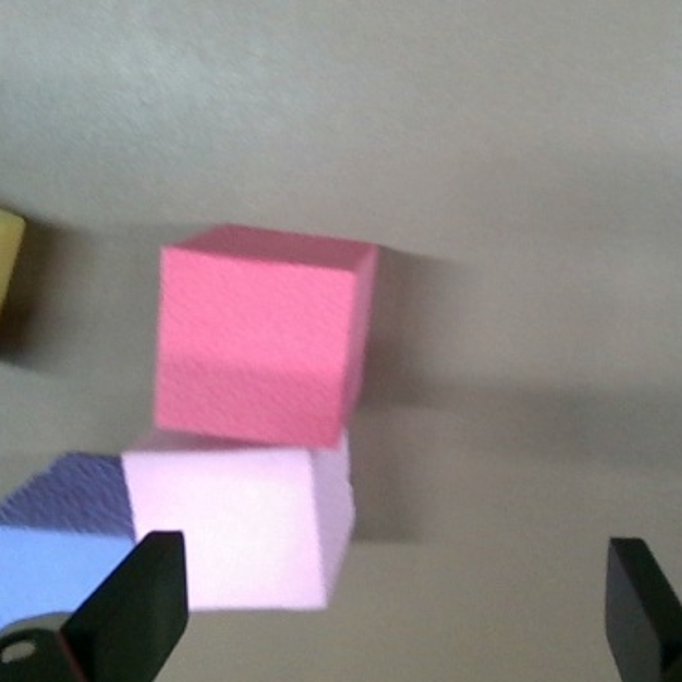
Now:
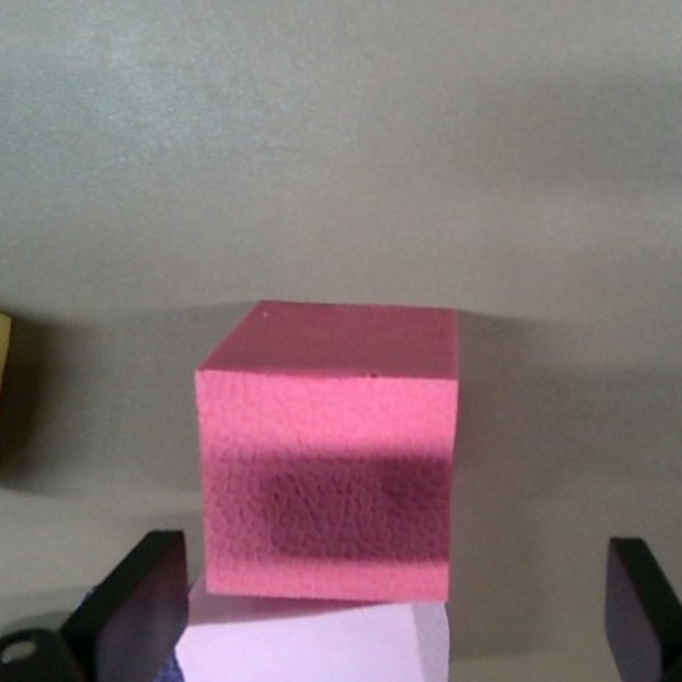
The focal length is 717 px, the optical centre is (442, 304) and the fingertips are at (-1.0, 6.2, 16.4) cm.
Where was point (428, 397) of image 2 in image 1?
[333, 283]
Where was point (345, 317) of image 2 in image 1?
[287, 239]
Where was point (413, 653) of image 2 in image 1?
[308, 489]
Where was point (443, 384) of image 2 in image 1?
[345, 274]
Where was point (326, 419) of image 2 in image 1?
[257, 295]
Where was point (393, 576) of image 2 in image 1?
[296, 424]
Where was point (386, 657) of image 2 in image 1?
[286, 490]
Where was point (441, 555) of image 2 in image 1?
[333, 411]
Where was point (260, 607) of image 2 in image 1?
[194, 444]
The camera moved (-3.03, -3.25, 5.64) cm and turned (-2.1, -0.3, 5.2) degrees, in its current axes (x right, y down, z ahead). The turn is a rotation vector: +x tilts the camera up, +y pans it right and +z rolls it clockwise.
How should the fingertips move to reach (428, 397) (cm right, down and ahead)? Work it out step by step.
Match in image 1: (333, 283)
Lens distortion: small
With the camera's turn undone = (333, 283) rotated by (2.1, 0.3, -5.2) degrees = (334, 267)
Parallax in y = 267 - 397 = -130 px
Pixels from centre = 267 - 304 = -37 px
Depth = (focal length * move down - pixels from centre * move ahead) / parallax = (717 * (-3.25) - (-37) * 5.64) / (-130) = (-2330.25 - (-208.68)) / (-130) = -2121.57 / (-130) = 16.3 cm
Right of the camera = (x - centre x) * depth / focal length = (428 - 442) * 16.3 / 717 = -0.3 cm
Down from the camera = (y - centre y) * depth / focal length = (397 - 304) * 16.3 / 717 = 2.1 cm
Offset = (right, down, depth) - fingertips = (-0.3, 2.1, 16.3) - (-1.0, 6.2, 16.4) = (0.7, -4.1, -0.1) cm
Would the fingertips close on that exact spot? no
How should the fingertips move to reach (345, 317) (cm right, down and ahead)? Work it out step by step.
Match in image 1: (287, 239)
Lens distortion: small
With the camera's turn undone = (287, 239) rotated by (2.1, 0.3, -5.2) degrees = (284, 227)
Parallax in y = 227 - 317 = -90 px
Pixels from centre = 227 - 304 = -77 px
Depth = (focal length * move down - pixels from centre * move ahead) / parallax = (717 * (-3.25) - (-77) * 5.64) / (-90) = (-2330.25 - (-434.28)) / (-90) = -1895.97 / (-90) = 21.1 cm
Right of the camera = (x - centre x) * depth / focal length = (345 - 442) * 21.1 / 717 = -2.9 cm
Down from the camera = (y - centre y) * depth / focal length = (317 - 304) * 21.1 / 717 = 0.4 cm
Offset = (right, down, depth) - fingertips = (-2.9, 0.4, 21.1) - (-1.0, 6.2, 16.4) = (-1.9, -5.8, 4.7) cm
Would the fingertips close on that exact spot? no
